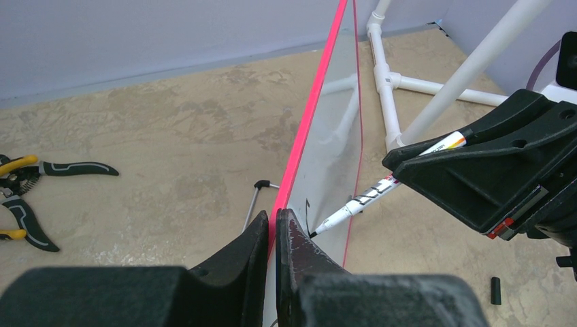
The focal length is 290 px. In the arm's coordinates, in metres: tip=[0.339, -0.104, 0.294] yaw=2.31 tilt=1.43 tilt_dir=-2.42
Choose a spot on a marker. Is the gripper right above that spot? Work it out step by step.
Marker: at (371, 195)
Going straight down, the gripper lands at: (251, 302)
Gap right in the picture: about 0.068 m
Gap up in the picture: about 0.033 m
Picture right, in the arm's axes = (cos(yaw), sin(yaw)) = (cos(2.31), sin(2.31)) = (-0.674, 0.739)
Picture up, in the arm's axes = (-sin(yaw), cos(yaw)) = (-0.739, -0.674)
Move = gap right * picture right + gap up * picture up = 0.068 * (-0.674, 0.739) + 0.033 * (-0.739, -0.674) = (-0.070, 0.028) m
Goal = tip + move = (0.339, -0.104) + (-0.070, 0.028) = (0.269, -0.076) m
Distance to move = sqrt((-0.070)^2 + 0.028^2) = 0.075 m
Lined up (within 0.02 m)? 0.075 >= 0.02, so no
